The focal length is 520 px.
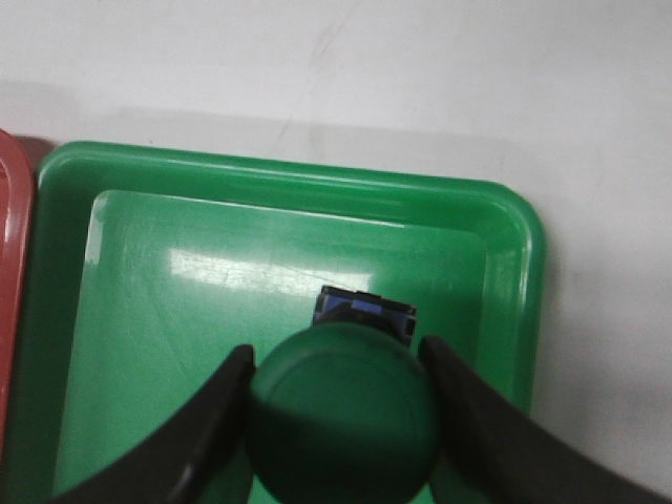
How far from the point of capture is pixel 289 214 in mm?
269

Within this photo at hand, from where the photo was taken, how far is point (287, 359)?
10.0 cm

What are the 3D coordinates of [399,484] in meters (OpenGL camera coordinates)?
(0.012, -0.045, -0.096)

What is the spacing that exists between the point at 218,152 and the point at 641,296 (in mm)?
219

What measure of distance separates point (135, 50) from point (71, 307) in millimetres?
144

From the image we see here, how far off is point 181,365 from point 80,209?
0.10m

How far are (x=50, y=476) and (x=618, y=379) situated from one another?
289 millimetres

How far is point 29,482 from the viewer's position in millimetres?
265

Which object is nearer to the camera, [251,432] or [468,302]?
[251,432]

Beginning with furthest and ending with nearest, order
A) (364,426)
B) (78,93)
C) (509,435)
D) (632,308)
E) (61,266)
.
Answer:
(78,93)
(61,266)
(632,308)
(364,426)
(509,435)

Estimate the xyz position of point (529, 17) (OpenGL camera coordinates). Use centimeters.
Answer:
(9.7, 10.9, -25.6)

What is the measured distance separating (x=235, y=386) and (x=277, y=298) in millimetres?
175

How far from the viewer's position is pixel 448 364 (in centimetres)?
9.8

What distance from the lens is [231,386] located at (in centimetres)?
9.2

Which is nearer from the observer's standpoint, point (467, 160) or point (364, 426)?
point (364, 426)

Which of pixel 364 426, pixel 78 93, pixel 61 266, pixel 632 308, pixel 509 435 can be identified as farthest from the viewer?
pixel 78 93

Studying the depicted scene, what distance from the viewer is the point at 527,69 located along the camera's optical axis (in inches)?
10.02

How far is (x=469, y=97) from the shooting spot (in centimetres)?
25.8

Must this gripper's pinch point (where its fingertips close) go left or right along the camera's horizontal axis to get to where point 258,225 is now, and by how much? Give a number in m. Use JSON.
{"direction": "left", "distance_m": 0.042}

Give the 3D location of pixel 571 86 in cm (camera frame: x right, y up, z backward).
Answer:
(11.5, 7.4, -25.1)

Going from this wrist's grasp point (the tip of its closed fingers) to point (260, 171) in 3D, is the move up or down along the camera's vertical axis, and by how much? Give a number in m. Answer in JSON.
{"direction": "up", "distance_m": 0.064}

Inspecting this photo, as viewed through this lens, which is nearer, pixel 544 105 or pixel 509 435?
pixel 509 435

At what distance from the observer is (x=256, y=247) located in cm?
27.1

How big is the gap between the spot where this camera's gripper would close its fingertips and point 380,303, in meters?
0.04

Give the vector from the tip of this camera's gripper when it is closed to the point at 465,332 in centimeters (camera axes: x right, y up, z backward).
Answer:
(6.1, -1.3, -13.4)

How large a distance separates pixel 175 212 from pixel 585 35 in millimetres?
224

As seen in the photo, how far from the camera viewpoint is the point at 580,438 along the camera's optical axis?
0.788ft
